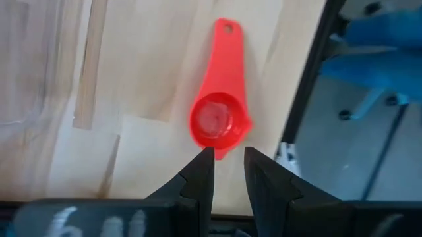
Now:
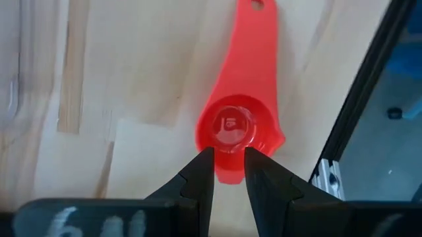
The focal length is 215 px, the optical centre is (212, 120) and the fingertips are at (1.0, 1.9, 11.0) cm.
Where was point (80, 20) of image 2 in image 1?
[96, 37]
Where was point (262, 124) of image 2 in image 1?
[236, 115]
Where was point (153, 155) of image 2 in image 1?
[152, 146]
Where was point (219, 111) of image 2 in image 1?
[204, 106]
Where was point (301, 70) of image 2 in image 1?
[261, 76]
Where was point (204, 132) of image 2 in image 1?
[194, 124]
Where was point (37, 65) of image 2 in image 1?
[60, 74]
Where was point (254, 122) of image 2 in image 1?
[230, 113]
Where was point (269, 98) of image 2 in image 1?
[240, 94]
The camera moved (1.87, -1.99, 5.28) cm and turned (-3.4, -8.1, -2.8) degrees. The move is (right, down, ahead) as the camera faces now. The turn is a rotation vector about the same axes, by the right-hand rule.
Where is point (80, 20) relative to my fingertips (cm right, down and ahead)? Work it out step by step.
In image 1: (96, 37)
Lens distortion: small
With the camera's turn undone = (96, 37) rotated by (3.4, 8.1, 2.8) degrees = (135, 23)
Disparity in x = 135 − 80 = 55 px
Pixels from centre = 135 − 212 = -77 px
Depth = (focal length × move right − pixels from centre × move ahead) / disparity = (215 × 1.87 − (-77) × 5.28) / 55 = (402.05 − (-406.56)) / 55 = 808.61 / 55 = 14.7 cm
Right of the camera ≈ -9.2 cm
Down from the camera ≈ -6.9 cm
From the fingertips = (right, down, depth) − fingertips = (-9.2, -6.9, 14.7) − (1.0, 1.9, 11.0) = (-10.2, -8.8, 3.7) cm
Would closing now pinch that exact spot? no
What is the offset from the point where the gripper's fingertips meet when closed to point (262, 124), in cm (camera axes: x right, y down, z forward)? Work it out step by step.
In image 1: (236, 115)
Lens distortion: small
With the camera's turn undone = (236, 115) rotated by (3.4, 8.1, 2.8) degrees = (268, 104)
Disparity in y = 104 − 124 = -20 px
Pixels from centre = 104 − 120 = -16 px
Depth = (focal length × move down − pixels from centre × move ahead) / disparity = (215 × (-1.99) − (-16) × 5.28) / (-20) = (-427.85 − (-84.48)) / (-20) = -343.37 / (-20) = 17.2 cm
Right of the camera = (x − centre x) × depth / focal length = (262 − 212) × 17.2 / 215 = 4.0 cm
Down from the camera = (y − centre y) × depth / focal length = (124 − 120) × 17.2 / 215 = 0.3 cm
From the fingertips = (right, down, depth) − fingertips = (4.0, 0.3, 17.2) − (1.0, 1.9, 11.0) = (3.0, -1.6, 6.2) cm
Would closing now pinch that exact spot? no
